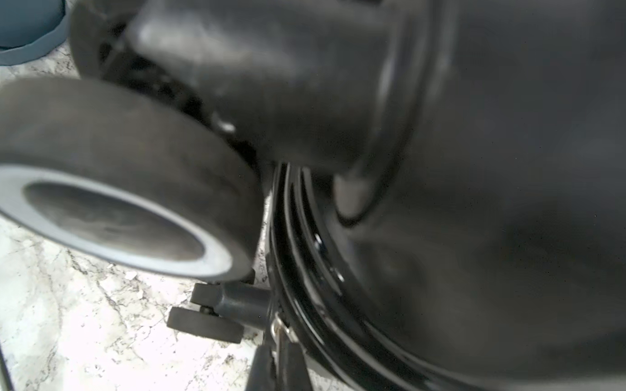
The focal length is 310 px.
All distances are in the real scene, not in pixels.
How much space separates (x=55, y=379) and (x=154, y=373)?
71 mm

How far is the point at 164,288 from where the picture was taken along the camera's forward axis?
0.240 meters

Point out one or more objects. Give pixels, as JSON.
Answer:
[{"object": "wheel", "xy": [95, 204]}]

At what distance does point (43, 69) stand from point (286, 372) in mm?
450

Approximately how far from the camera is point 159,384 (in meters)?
0.209

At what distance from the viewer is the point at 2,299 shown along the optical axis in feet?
0.695

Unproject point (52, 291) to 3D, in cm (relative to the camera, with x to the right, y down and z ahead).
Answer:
(-21.4, 7.4, 22.2)

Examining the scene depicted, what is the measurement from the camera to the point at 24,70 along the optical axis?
323mm

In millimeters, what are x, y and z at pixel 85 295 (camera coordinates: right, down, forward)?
(-187, 76, 226)

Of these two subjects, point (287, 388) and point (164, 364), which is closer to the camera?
point (287, 388)

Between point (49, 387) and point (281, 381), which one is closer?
point (281, 381)

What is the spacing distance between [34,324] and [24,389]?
0.042 metres

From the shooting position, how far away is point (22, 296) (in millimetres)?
216

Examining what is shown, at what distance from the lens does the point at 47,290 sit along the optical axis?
0.221 meters

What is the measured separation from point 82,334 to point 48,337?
2.5 cm

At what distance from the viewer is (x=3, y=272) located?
221mm

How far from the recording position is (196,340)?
226 mm
